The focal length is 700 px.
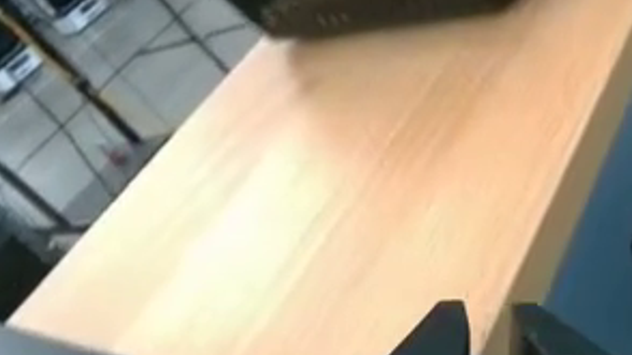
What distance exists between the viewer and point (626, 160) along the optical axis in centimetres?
34.9

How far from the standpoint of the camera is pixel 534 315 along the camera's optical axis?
3.79 inches

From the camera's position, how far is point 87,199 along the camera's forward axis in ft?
10.122

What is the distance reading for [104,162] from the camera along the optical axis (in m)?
3.299

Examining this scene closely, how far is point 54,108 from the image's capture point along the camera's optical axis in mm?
4004

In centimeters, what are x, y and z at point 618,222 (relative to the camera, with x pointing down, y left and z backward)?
(2.2, -14.6, -32.0)

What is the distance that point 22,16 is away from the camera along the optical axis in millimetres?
2916

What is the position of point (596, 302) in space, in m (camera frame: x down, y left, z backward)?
(0.055, -0.124, -0.293)

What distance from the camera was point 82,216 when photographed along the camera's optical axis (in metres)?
2.965

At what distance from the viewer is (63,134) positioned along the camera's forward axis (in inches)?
154.72

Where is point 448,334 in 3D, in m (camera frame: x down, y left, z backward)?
(0.021, -0.018, -0.090)

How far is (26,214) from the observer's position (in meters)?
3.027
